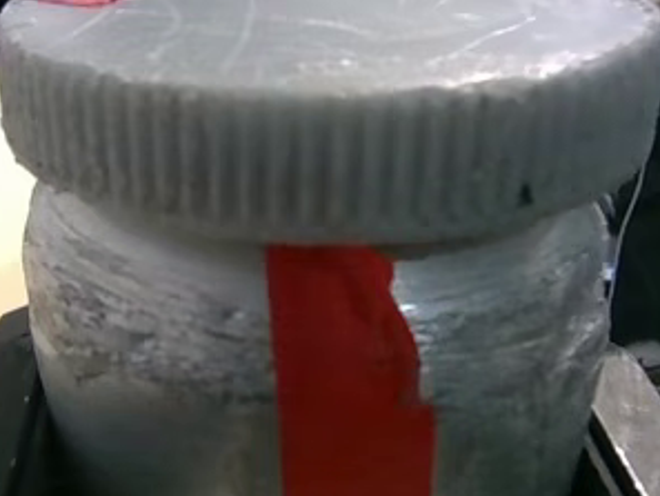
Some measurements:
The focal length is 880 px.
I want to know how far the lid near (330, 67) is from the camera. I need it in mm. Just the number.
56
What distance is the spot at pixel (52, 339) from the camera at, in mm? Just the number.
64
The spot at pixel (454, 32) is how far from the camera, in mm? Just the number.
63
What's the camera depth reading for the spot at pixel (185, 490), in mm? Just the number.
62
